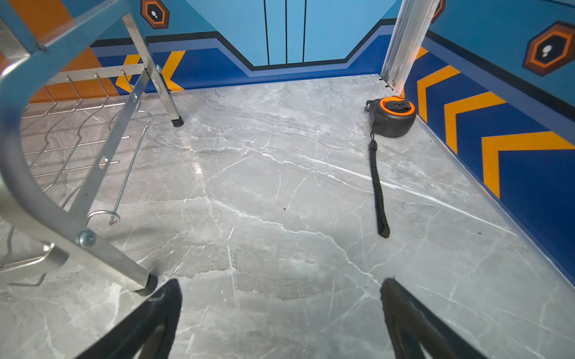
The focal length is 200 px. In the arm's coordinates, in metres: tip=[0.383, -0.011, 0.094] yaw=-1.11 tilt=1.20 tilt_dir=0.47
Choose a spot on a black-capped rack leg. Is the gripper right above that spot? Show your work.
Black-capped rack leg: pixel (146, 285)
Where the gripper would land: (282, 320)
Gap right in the picture ≈ -0.112 m
Gap up in the picture ≈ 0.022 m
Picture right, in the arm's axes = (cos(yaw), sin(yaw)) = (cos(-1.11), sin(-1.11)) = (0.445, -0.896)
Picture up, in the arm's axes = (-sin(yaw), cos(yaw)) = (0.896, 0.445)
Move = gap right × picture right + gap up × picture up = -0.112 × (0.445, -0.896) + 0.022 × (0.896, 0.445) = (-0.030, 0.110) m
New position = tip + move = (0.383, -0.011) + (-0.030, 0.110) = (0.353, 0.099) m
Distance to move = √((-0.030)² + 0.110²) = 0.114 m
Lined up (within 0.02 m)? 0.114 ≥ 0.02, so no
